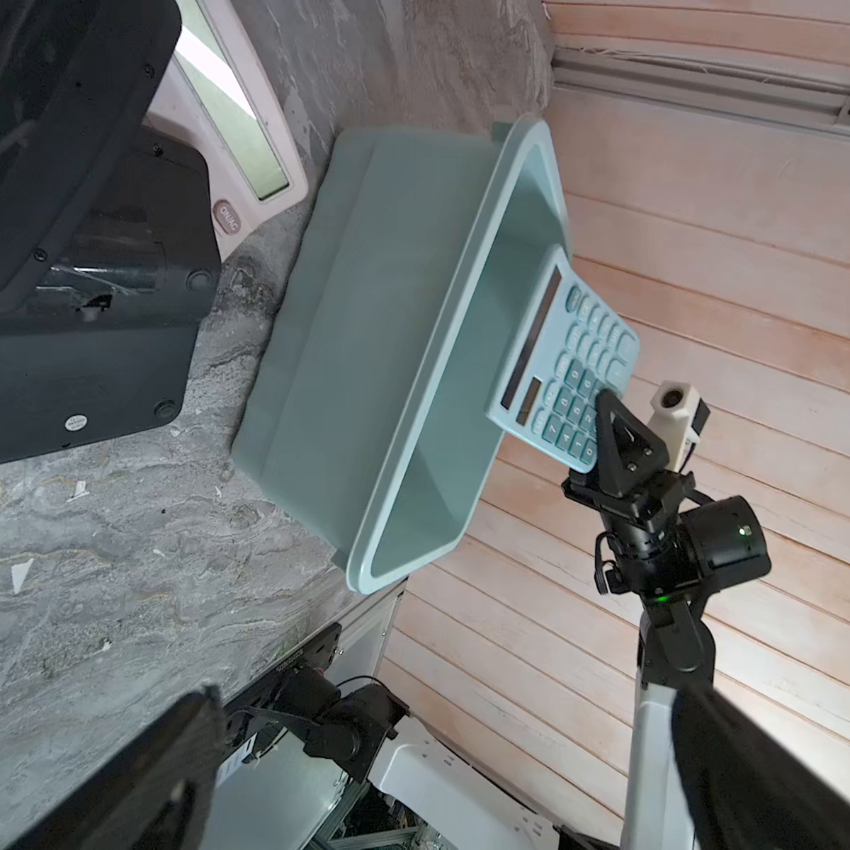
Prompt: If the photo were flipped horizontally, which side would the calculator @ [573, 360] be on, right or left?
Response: Left.

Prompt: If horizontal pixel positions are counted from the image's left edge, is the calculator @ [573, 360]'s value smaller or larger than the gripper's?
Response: Larger.

